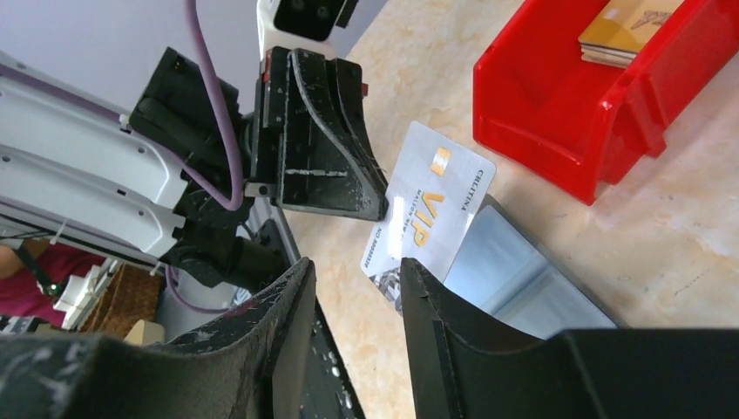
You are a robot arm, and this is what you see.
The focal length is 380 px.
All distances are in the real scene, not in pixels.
the spot at pixel x=177, y=243 → the spot at pixel x=57, y=278 length: 44 inches.
the spot at pixel x=77, y=120 → the spot at pixel x=423, y=237 length: 11 inches.
the spot at pixel x=622, y=275 → the spot at pixel x=396, y=340 length: 7 inches.
closest between the spot at pixel x=591, y=301 and the spot at pixel x=396, y=340: The spot at pixel x=591, y=301.
distance camera to the spot at pixel x=57, y=278: 46 inches.
the spot at pixel x=423, y=237 distance from viewpoint: 7 inches.
distant one of the spot at pixel x=77, y=120, the spot at pixel x=622, y=275: The spot at pixel x=77, y=120.
